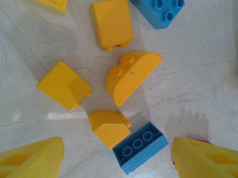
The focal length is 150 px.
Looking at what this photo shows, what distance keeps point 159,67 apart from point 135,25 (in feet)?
0.194

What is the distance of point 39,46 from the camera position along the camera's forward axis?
5.10 inches

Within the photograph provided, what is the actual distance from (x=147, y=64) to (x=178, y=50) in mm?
71

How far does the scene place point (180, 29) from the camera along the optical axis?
0.564 ft

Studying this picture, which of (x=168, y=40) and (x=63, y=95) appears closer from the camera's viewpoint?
(x=63, y=95)

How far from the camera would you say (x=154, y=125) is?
0.206m

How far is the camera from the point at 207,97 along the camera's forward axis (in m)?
0.225

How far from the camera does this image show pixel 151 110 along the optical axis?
195 mm

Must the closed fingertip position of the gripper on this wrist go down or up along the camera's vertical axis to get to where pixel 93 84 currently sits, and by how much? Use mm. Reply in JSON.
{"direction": "up", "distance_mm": 41}

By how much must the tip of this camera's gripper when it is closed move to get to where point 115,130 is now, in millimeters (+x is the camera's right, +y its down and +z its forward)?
(-2, 6, 53)

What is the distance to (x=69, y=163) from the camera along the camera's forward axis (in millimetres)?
178

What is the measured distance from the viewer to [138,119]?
0.192 metres

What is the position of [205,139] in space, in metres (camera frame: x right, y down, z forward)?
(0.157, 0.089, 0.257)

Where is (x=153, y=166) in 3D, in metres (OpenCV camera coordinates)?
(0.058, 0.124, 0.232)

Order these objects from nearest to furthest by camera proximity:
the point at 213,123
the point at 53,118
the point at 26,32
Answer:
the point at 26,32 < the point at 53,118 < the point at 213,123

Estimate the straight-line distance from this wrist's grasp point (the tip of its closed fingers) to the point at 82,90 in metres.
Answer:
0.067

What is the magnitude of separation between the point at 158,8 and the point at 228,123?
253 mm

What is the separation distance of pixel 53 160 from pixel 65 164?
11.4cm

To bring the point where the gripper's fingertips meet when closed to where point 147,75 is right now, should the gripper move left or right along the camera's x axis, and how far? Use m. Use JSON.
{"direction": "right", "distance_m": 0.028}

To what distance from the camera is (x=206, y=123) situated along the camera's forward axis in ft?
0.797

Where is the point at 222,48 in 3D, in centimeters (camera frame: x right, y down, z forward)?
(14.8, -5.8, 20.3)

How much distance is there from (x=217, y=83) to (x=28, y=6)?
0.257 m

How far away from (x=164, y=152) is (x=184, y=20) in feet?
0.629

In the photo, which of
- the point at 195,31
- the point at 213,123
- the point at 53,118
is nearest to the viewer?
the point at 53,118

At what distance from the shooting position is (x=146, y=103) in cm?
18.9

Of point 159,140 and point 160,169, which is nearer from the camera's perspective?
point 159,140

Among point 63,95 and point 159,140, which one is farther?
point 159,140
